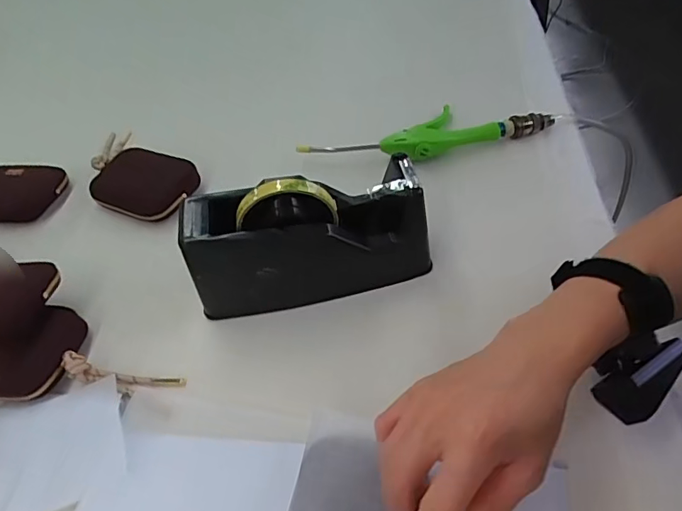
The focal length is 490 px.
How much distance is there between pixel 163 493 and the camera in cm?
34.2

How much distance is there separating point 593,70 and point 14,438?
2.293 m

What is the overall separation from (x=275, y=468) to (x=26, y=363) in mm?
247

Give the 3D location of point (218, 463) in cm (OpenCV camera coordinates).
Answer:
(-8.8, 14.9, 35.0)

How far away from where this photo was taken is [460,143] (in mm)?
523

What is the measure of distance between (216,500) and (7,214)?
15.70 inches

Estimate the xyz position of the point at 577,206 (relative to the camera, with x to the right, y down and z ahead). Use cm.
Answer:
(24.7, -5.1, 51.0)

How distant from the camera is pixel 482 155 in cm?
53.2

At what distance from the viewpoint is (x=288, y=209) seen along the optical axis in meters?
0.396

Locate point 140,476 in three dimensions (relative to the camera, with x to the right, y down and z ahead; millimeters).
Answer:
(-143, 157, 349)

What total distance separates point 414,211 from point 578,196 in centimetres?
23.5

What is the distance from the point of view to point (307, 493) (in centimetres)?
29.9

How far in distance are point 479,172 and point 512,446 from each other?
34.1 cm

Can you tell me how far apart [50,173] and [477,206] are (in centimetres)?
47.0

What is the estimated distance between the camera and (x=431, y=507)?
0.239 m

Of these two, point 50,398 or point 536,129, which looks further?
point 536,129

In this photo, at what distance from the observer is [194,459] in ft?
1.159

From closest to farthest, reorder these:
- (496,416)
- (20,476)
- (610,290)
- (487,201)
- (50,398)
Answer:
(496,416)
(610,290)
(20,476)
(50,398)
(487,201)

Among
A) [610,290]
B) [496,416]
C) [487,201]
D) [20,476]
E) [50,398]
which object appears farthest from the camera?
[487,201]

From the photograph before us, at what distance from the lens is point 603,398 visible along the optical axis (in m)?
0.318

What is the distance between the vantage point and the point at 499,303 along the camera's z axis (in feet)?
1.436

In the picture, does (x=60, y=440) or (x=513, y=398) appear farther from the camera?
(x=60, y=440)

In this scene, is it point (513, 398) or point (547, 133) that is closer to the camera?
point (513, 398)
